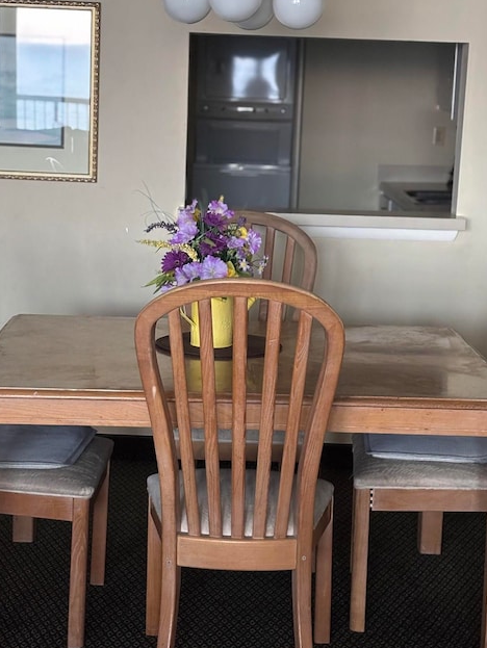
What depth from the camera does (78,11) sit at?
339 cm

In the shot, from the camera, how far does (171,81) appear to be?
3.44 m

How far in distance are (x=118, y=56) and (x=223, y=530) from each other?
197 cm

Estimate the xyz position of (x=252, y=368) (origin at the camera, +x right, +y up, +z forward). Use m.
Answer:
(0.02, -0.11, 2.38)

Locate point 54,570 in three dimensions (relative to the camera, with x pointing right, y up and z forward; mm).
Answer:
(-535, -698, 2765)

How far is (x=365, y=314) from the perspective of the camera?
363 cm

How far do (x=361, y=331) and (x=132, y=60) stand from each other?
53.6 inches

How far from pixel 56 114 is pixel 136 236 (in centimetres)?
52

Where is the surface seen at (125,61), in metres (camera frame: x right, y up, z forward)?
(-0.42, 0.93, 3.42)

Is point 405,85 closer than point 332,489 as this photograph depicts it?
No

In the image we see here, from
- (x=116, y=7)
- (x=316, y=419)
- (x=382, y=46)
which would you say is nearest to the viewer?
(x=316, y=419)

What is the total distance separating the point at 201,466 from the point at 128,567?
1.34 ft

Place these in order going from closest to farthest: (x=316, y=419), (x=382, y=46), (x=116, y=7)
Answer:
1. (x=316, y=419)
2. (x=116, y=7)
3. (x=382, y=46)

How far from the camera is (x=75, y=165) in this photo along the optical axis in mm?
3494

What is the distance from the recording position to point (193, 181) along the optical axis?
5.46 metres

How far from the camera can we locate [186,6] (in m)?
2.38

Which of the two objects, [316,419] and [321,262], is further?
[321,262]

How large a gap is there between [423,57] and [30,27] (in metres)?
2.94

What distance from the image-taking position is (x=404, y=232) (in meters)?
3.55

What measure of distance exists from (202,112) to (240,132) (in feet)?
0.80

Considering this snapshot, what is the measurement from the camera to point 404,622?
2.58 meters

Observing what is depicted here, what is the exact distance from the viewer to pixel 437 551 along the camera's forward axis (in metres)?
2.98

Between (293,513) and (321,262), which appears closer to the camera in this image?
(293,513)
